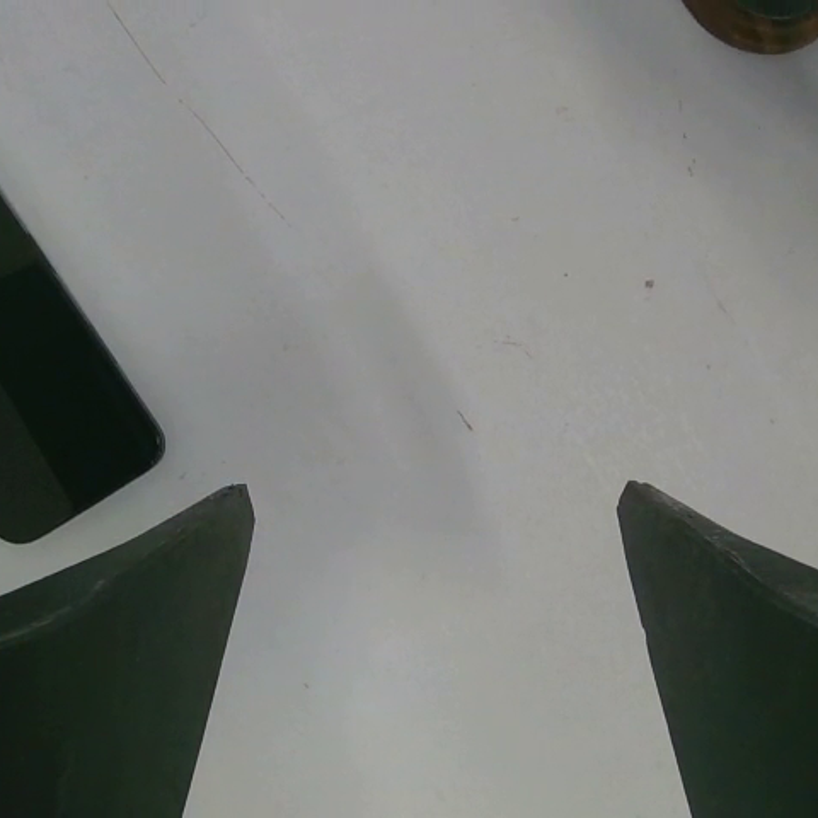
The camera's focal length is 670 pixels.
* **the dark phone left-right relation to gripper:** left
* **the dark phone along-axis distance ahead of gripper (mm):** 89
